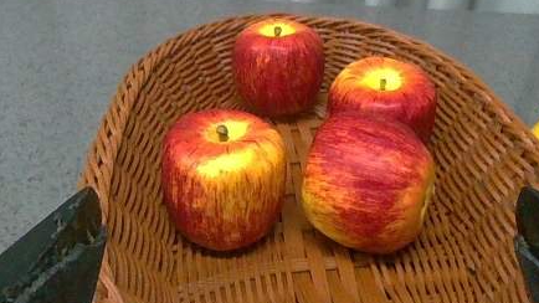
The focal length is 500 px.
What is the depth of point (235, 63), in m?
0.360
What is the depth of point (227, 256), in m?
0.264
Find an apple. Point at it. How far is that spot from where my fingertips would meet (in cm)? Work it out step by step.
Where the fingertips would meet: pixel (299, 195), depth ≈ 10.2 cm
Apple: pixel (370, 169), depth ≈ 23.7 cm
Forward = object depth - fingertip depth = 23.7 - 10.2 = 13.5 cm
Right of the fingertips ≈ 4.6 cm
Down from the fingertips ≈ 1.6 cm
Distance = √(forward² + right² + down²) = √(13.5² + 4.6² + 1.6²) = 14.4 cm
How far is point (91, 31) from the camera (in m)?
0.547
